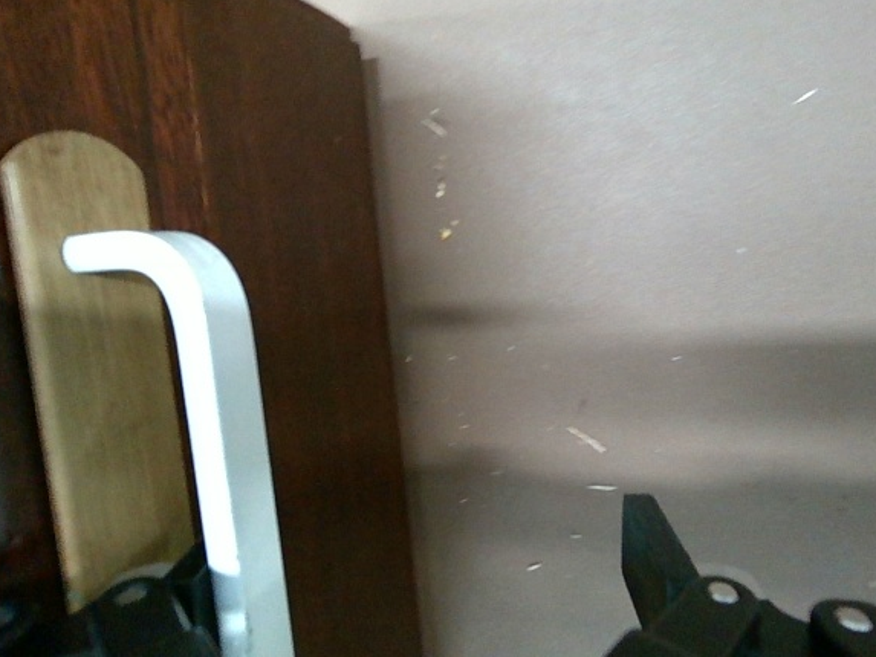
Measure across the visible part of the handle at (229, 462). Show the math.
Physical size ~ 8.8 cm
Edge pixels: (136, 232), (288, 608)
Size in pixels = sqrt((288 - 136)**2 + (608 - 232)**2) = 406 px
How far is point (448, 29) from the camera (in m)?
0.25
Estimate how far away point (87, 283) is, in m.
0.12
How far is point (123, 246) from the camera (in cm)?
11.7
